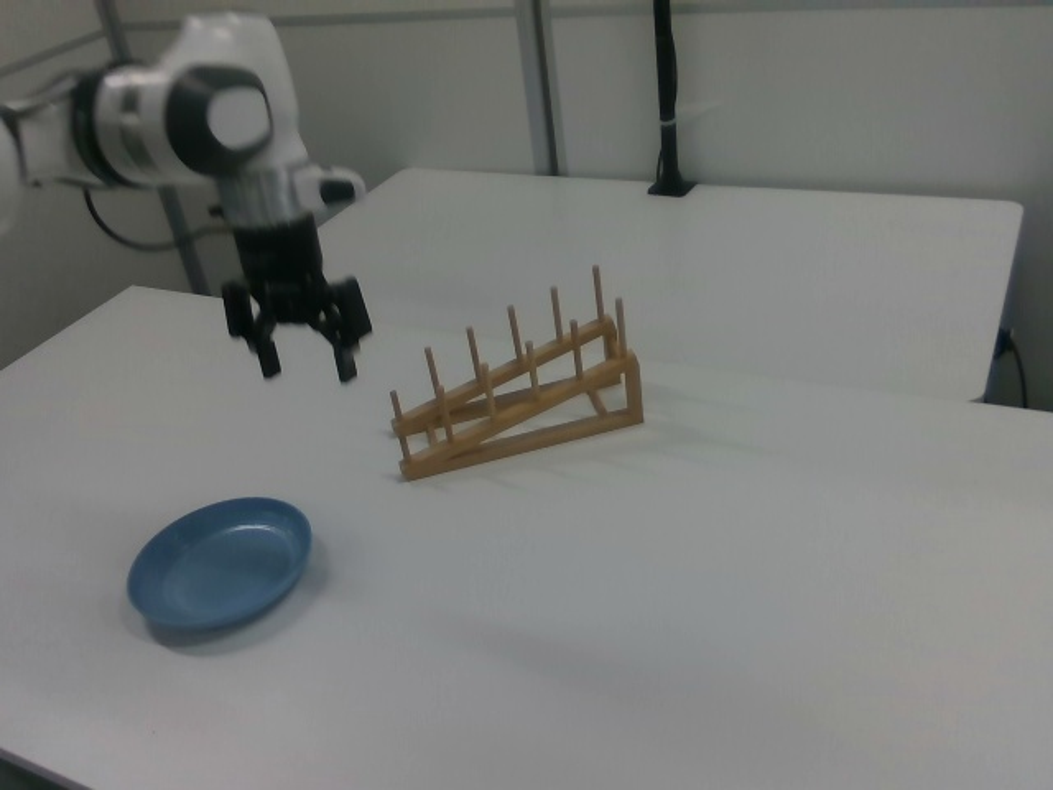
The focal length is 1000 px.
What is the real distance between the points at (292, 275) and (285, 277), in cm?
0.6
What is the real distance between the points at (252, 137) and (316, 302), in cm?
17.6
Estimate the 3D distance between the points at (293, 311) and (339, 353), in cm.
5.7
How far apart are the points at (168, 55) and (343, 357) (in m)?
0.306
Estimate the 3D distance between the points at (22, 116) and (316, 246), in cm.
26.5
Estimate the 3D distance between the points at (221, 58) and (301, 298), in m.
0.228
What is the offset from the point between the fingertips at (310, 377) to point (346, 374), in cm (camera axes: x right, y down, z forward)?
4.2, -0.3, -3.0
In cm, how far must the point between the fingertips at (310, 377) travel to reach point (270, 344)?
5.4
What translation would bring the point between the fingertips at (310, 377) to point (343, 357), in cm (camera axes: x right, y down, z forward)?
4.0, -1.8, -3.8
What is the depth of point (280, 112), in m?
0.865
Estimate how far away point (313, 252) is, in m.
0.927
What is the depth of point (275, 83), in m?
0.856
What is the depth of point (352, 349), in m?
0.961
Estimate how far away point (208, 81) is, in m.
0.775
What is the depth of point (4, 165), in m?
0.609
